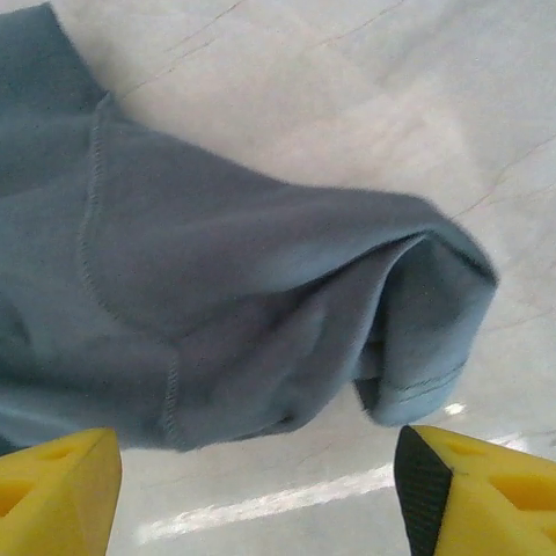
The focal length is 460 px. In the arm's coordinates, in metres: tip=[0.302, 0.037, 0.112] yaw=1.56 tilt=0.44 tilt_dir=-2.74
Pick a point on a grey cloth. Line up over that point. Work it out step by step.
Grey cloth: pixel (92, 272)
Where the gripper would land: (295, 362)
Gap right in the image ≈ -0.078 m
Gap up in the image ≈ 0.034 m
Image right, in the arm's axes = (cos(yaw), sin(yaw)) = (cos(1.56), sin(1.56)) = (0.011, 1.000)
Image up, in the arm's axes = (-sin(yaw), cos(yaw)) = (-1.000, 0.011)
Move = gap right · image right + gap up · image up = -0.078 · (0.011, 1.000) + 0.034 · (-1.000, 0.011) = (-0.035, -0.078) m
New position = tip + move = (0.302, 0.037) + (-0.035, -0.078) = (0.267, -0.041) m
Distance to move = √((-0.035)² + (-0.078)²) = 0.085 m
Already lined up (within 0.02 m)? 0.085 ≥ 0.02, so no
